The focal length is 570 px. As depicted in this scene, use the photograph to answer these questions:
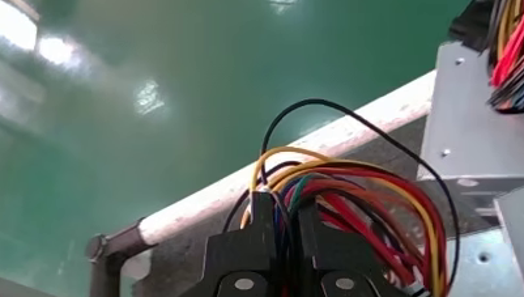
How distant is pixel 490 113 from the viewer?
0.992ft

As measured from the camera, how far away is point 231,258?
0.132 m

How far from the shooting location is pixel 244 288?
0.119 m

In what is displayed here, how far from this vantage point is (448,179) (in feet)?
0.981

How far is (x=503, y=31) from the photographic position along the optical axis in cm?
27.0

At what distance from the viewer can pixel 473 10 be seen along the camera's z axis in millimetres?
287
